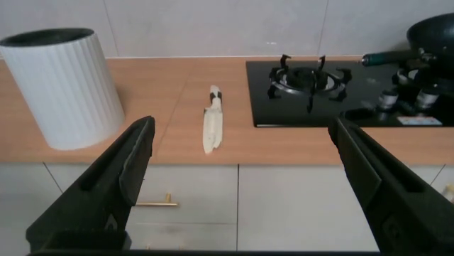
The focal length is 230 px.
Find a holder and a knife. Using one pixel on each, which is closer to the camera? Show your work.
Holder: at (64, 84), depth ≈ 38.1 cm
Knife: at (212, 128), depth ≈ 49.1 cm
Depths: 38.1 < 49.1
Closer: holder
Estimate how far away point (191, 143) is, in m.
0.469
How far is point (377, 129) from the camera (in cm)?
49.8
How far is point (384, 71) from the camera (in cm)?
75.7
